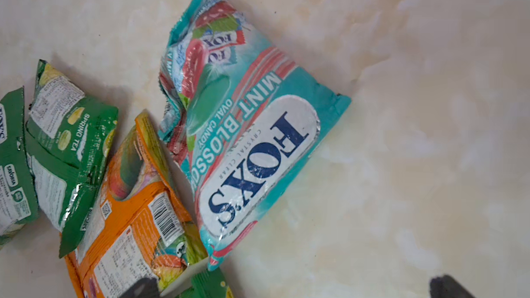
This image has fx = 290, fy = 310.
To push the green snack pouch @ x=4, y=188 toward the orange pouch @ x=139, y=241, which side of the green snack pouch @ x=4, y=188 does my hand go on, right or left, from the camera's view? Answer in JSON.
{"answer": "left"}

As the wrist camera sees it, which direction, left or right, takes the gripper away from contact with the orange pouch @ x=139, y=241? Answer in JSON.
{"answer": "right"}

